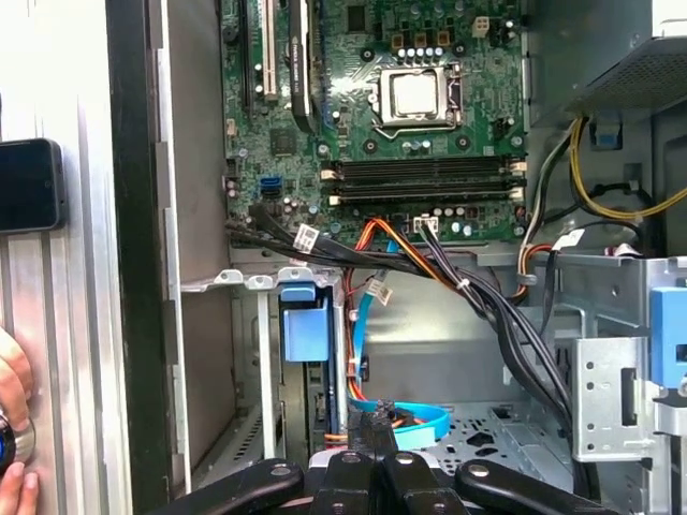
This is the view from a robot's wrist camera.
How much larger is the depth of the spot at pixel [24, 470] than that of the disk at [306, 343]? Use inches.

around 6 inches

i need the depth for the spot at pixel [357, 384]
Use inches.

around 11 inches

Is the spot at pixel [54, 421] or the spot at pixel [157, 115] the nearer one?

the spot at pixel [157, 115]

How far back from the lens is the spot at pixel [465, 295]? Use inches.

around 12 inches

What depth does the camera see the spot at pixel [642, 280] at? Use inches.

around 8 inches

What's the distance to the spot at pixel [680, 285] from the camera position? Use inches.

around 8 inches

